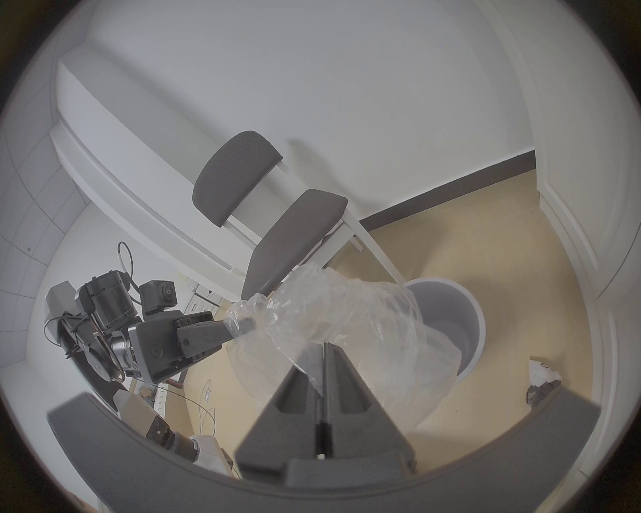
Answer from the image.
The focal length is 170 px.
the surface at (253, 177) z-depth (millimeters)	597
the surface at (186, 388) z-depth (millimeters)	1721
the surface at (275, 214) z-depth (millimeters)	879
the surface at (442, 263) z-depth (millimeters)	548
